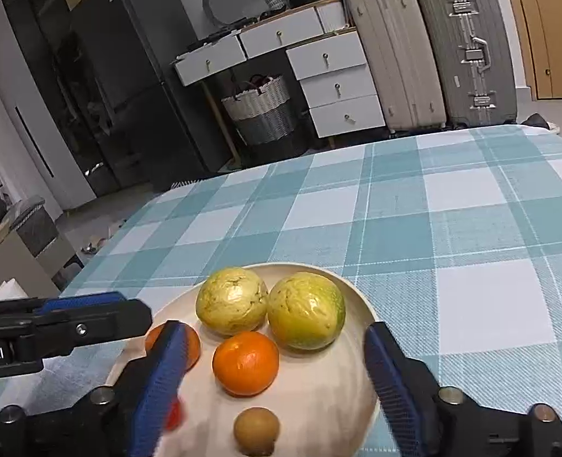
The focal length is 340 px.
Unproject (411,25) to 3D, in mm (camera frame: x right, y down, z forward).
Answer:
(543, -856, 1159)

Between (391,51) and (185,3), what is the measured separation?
125.7 centimetres

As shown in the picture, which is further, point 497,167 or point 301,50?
point 301,50

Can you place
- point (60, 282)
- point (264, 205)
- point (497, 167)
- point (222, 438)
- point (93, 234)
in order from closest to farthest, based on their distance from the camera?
1. point (222, 438)
2. point (497, 167)
3. point (264, 205)
4. point (60, 282)
5. point (93, 234)

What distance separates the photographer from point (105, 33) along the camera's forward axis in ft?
4.921

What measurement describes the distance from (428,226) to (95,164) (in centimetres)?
265.4

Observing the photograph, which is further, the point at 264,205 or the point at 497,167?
the point at 264,205

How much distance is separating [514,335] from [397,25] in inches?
56.10

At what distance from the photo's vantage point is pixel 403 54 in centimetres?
125.7

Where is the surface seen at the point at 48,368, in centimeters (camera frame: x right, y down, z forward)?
(-25.8, 15.2, 28.7)

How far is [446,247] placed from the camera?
226 millimetres

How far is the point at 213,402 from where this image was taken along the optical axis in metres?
0.181

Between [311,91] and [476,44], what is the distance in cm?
80.1

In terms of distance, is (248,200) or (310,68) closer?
(248,200)

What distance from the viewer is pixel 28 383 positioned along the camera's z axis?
27.7cm

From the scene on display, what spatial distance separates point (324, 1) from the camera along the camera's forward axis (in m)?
1.201

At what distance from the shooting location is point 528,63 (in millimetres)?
1330

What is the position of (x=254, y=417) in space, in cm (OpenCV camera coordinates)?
(-1.2, 9.1, 14.5)

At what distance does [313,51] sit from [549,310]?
1.492 m

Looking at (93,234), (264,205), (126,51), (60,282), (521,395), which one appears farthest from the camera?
(93,234)

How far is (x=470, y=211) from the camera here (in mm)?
246

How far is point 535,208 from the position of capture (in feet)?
0.704

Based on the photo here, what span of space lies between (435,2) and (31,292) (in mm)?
1835
